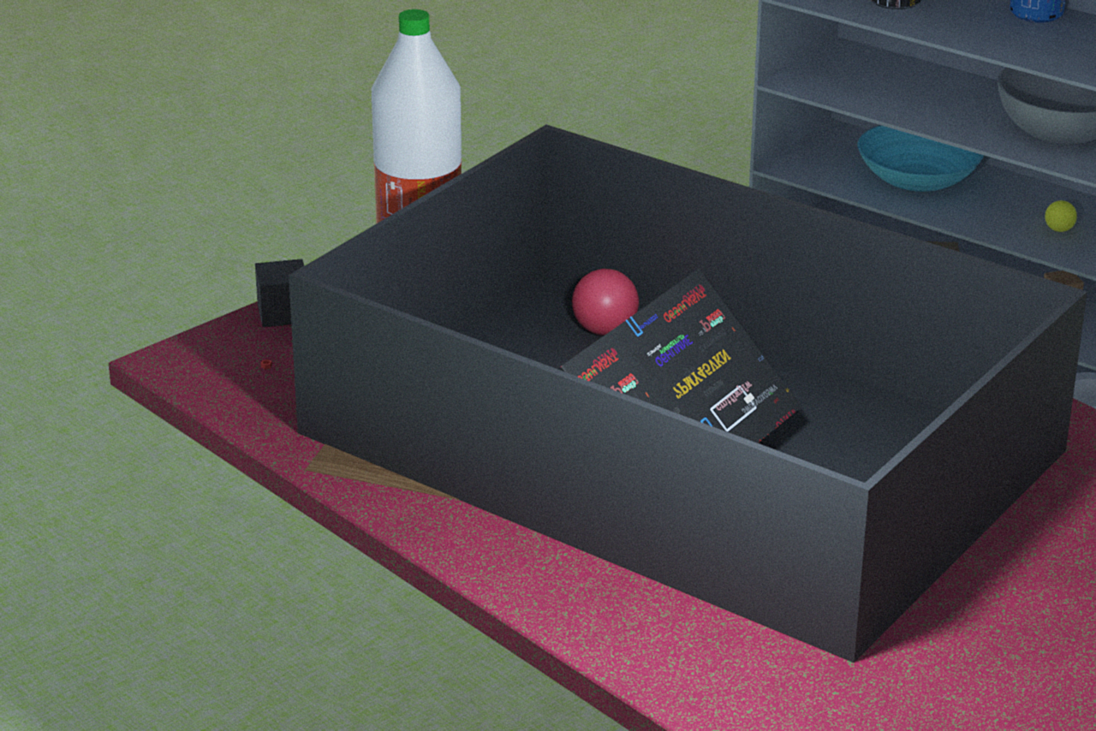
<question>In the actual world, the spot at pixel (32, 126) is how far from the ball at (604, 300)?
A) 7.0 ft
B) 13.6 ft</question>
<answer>A)</answer>
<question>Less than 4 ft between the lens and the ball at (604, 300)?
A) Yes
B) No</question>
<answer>B)</answer>
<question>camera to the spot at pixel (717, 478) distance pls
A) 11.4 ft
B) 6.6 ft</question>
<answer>B)</answer>
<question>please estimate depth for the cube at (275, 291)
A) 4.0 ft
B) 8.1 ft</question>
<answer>B)</answer>
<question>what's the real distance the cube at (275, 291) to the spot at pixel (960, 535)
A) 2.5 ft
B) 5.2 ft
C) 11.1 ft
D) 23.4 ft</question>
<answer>A)</answer>
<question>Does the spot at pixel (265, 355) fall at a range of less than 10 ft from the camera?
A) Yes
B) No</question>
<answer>A)</answer>
